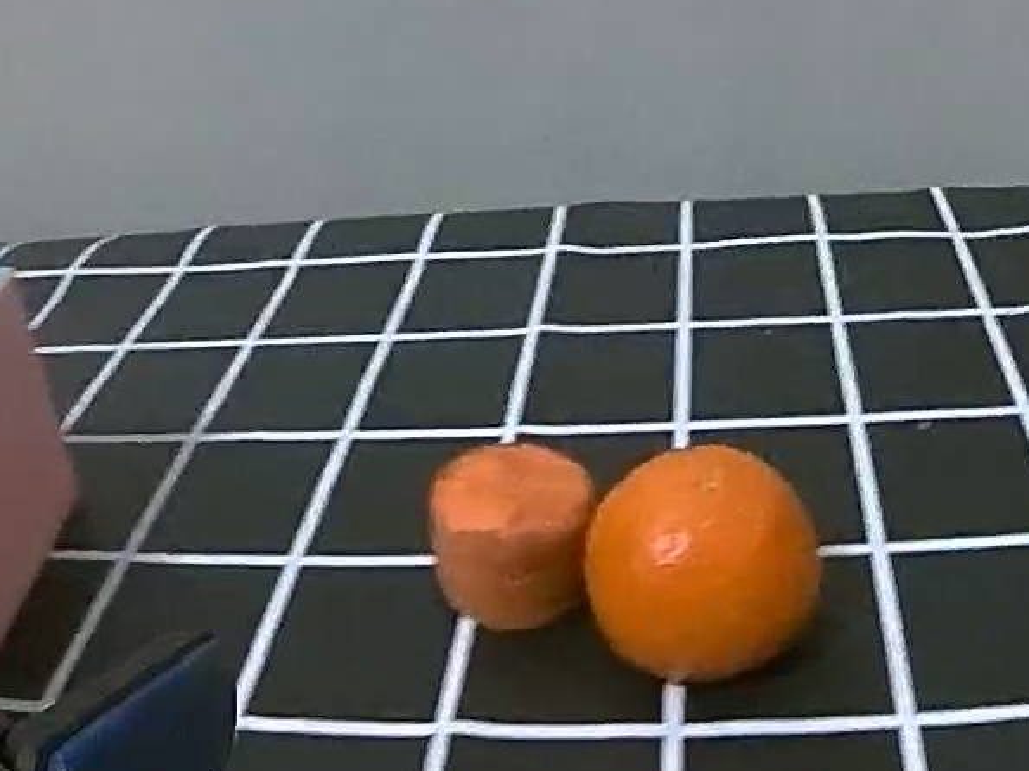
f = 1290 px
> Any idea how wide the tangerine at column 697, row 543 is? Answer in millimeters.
Roughly 38 millimeters
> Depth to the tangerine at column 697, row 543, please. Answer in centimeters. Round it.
Roughly 20 centimeters
